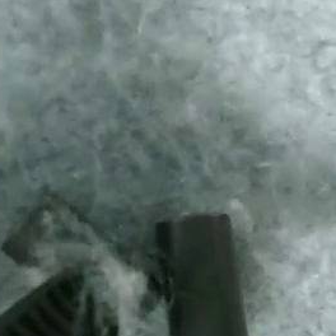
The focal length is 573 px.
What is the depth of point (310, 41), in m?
0.157
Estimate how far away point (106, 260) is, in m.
0.129
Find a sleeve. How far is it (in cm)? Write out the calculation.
Pixel: (203, 292)
Edge pixels: (166, 297), (241, 287)
Size in the image = sqrt((241 - 166)^2 + (297 - 287)^2) = 76 px
Actual size: about 1.7 cm
Depth = focal length * actual size / size in the image = 573 * 1.7 / 76 = 12.8 cm
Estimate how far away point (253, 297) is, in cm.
14.0
